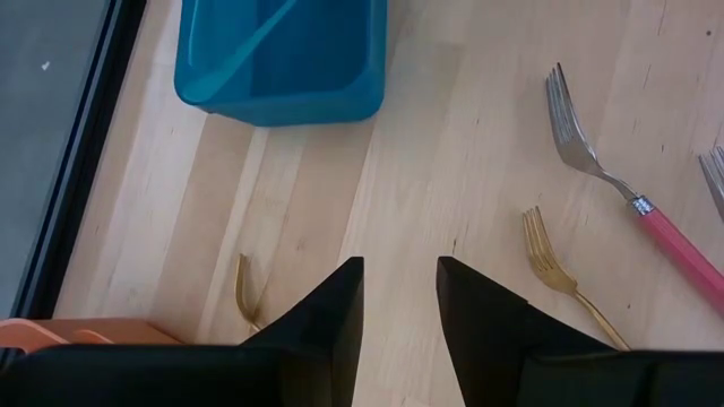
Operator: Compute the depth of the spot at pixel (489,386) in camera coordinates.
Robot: From where the picture was taken, the spot at pixel (489,386) is about 0.071 metres away.
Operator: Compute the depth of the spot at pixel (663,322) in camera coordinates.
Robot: From where the picture was taken, the spot at pixel (663,322) is about 0.203 metres away.
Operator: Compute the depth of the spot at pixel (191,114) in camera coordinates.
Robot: From where the picture was taken, the spot at pixel (191,114) is about 0.305 metres away.
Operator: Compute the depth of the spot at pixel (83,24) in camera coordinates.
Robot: From where the picture was taken, the spot at pixel (83,24) is about 1.494 metres away.
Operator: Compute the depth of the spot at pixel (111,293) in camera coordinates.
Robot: From where the picture was taken, the spot at pixel (111,293) is about 0.305 metres away.
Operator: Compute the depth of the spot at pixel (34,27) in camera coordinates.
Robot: From where the picture was taken, the spot at pixel (34,27) is about 1.568 metres away.
